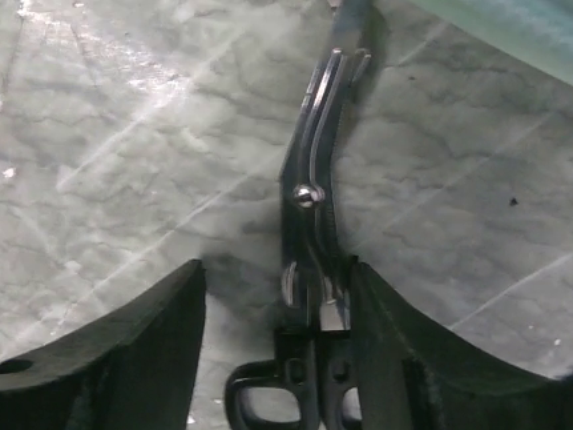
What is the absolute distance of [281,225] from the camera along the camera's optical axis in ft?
0.475

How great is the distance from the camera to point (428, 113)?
0.130 m

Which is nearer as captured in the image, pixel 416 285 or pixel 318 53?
pixel 318 53

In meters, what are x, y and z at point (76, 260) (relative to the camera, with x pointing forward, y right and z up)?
(0.154, -0.061, -0.013)

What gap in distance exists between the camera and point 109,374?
0.076 metres

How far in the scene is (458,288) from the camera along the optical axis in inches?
5.94

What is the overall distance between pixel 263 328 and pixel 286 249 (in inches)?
1.15

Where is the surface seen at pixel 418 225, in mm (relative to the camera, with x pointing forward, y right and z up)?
(143, 36, -3)

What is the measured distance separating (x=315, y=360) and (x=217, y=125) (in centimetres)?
7.6

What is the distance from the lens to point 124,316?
102mm

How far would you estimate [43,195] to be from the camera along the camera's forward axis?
5.71 inches

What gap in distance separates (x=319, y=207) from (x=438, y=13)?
0.055m

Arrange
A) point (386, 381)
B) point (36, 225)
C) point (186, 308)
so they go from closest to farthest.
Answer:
point (386, 381), point (186, 308), point (36, 225)

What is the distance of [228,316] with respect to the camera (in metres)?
0.159

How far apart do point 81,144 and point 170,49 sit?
0.117ft

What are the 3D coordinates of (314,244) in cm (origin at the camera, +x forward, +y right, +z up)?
(14.4, 0.8, -0.8)

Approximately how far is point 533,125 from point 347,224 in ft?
0.176

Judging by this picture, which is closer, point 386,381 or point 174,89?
point 386,381

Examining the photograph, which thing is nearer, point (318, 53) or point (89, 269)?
point (318, 53)

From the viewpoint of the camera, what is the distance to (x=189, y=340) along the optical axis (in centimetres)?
12.7

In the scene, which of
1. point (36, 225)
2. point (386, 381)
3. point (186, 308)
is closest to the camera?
point (386, 381)

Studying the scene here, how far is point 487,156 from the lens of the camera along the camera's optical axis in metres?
0.134
